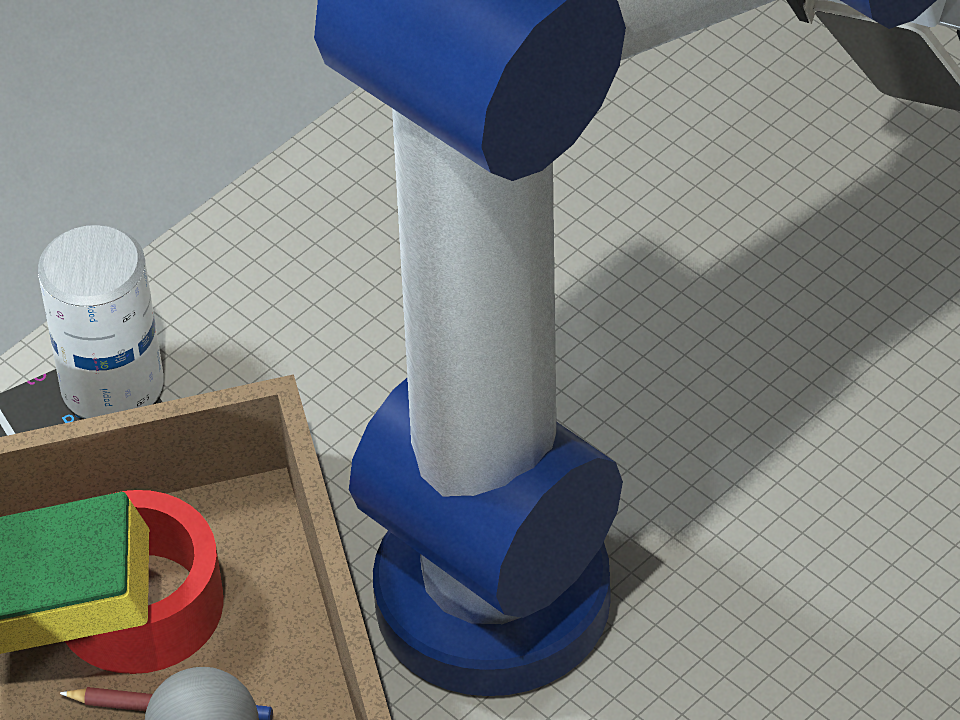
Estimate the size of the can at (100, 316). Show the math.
True span ≈ 12.4 cm
Edge pixels: (83, 226), (119, 411)
Span in the image = √((119 − 83)² + (411 − 226)²) = 188 px
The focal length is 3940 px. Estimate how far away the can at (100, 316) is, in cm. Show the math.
Depth = focal length × true span ÷ span in the image = 3940 × 12.4 ÷ 188 = 259.9 cm
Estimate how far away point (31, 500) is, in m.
2.425
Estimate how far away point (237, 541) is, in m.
2.426
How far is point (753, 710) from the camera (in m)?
2.334
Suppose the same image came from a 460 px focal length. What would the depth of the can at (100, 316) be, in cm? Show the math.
Depth = focal length × true span ÷ span in the image = 460 × 12.4 ÷ 188 = 30.3 cm
